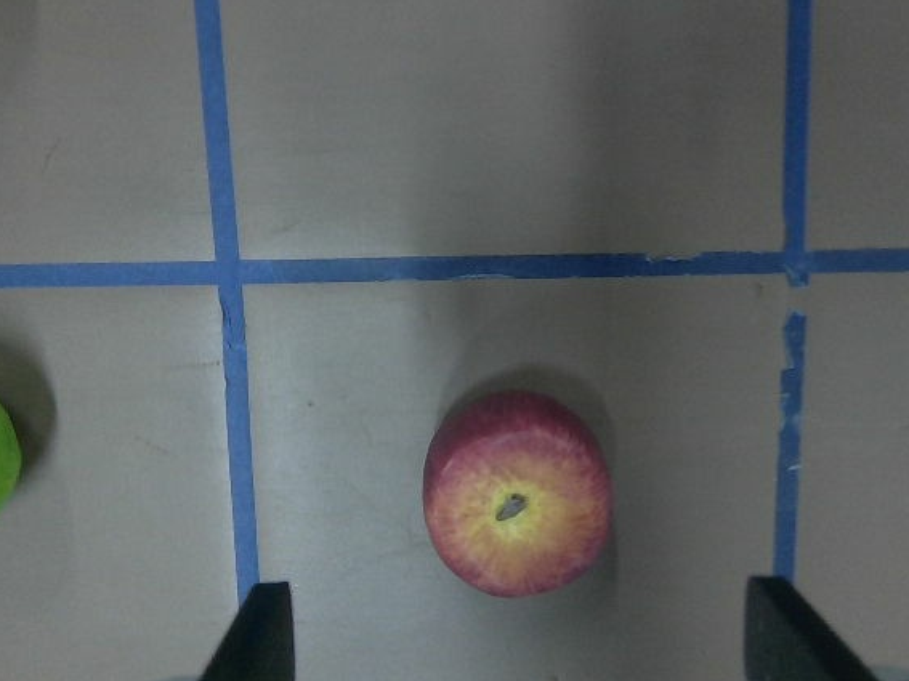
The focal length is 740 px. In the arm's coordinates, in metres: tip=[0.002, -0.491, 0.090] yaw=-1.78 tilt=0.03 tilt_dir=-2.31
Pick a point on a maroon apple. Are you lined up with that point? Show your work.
Maroon apple: pixel (518, 491)
Spot straight below the gripper: (487, 464)
Error right in the picture ~ 0.010 m
Error up in the picture ~ -0.009 m
Picture right, in the arm's axes = (cos(yaw), sin(yaw)) = (cos(-1.78), sin(-1.78)) = (-0.208, -0.978)
Picture up, in the arm's axes = (-sin(yaw), cos(yaw)) = (0.978, -0.208)
Move = error right * picture right + error up * picture up = 0.010 * (-0.208, -0.978) + (-0.009) * (0.978, -0.208) = (-0.011, -0.008) m
New position = tip + move = (0.002, -0.491) + (-0.011, -0.008) = (-0.009, -0.499) m
Distance to move = sqrt((-0.011)**2 + (-0.008)**2) = 0.014 m
Lined up (within 0.02 m)? 0.014 < 0.02, so yes
